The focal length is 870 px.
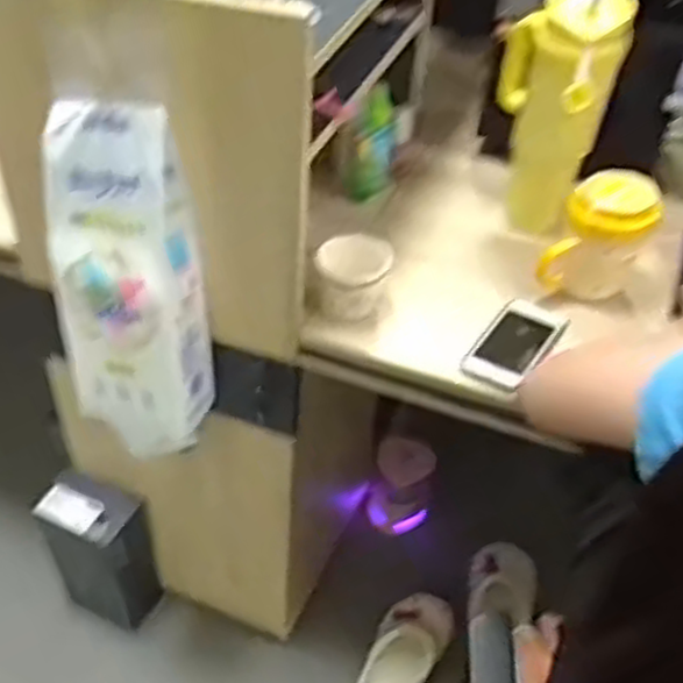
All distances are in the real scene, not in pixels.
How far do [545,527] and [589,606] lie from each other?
790 millimetres

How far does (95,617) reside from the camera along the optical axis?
4.887 ft

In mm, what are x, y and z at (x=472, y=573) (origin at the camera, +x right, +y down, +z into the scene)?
(243, 434, 1625)

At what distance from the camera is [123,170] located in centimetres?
91.6

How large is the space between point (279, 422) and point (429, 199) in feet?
1.225

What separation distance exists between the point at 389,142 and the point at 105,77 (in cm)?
40.6

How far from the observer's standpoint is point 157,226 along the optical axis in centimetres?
91.0

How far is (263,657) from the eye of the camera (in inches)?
60.59

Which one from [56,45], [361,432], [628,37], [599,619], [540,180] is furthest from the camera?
[361,432]

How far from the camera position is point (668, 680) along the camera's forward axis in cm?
70.6

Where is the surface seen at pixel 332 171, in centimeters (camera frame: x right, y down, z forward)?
(-1.8, -22.3, 122.6)

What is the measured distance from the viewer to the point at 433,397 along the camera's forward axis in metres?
0.954

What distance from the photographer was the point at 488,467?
1.566m

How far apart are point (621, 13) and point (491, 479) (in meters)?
0.807

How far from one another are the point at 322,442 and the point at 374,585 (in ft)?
0.948

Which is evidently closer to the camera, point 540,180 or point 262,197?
point 262,197

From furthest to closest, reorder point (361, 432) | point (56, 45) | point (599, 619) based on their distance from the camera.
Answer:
1. point (361, 432)
2. point (56, 45)
3. point (599, 619)

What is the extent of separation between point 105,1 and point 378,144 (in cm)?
42.8

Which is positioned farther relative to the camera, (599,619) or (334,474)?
(334,474)

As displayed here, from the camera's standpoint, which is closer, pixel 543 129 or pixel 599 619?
pixel 599 619

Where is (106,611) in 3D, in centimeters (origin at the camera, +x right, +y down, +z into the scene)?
(-41.8, 48.1, 146.2)

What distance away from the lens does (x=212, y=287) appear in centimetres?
102.7

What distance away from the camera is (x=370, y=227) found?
1232 mm
